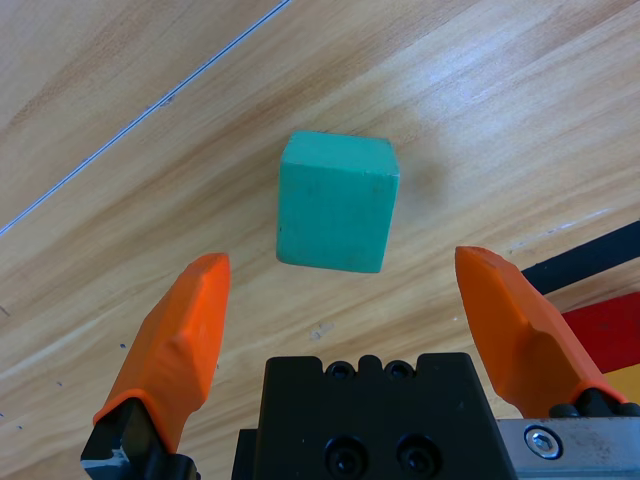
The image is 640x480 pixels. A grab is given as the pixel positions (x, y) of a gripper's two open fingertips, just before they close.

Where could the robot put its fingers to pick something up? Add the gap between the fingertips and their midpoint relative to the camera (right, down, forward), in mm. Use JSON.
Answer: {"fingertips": [[261, 179], [412, 196]], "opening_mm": 63, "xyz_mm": [7, -23, 163]}

